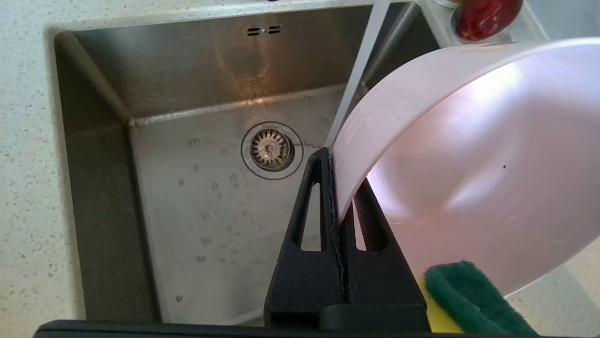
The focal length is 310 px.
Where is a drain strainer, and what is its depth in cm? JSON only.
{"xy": [272, 143], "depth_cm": 58.4}
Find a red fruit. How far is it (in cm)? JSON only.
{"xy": [486, 14], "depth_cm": 43.4}
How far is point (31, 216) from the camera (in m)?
0.278
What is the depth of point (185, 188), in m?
0.531
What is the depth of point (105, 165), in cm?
40.9
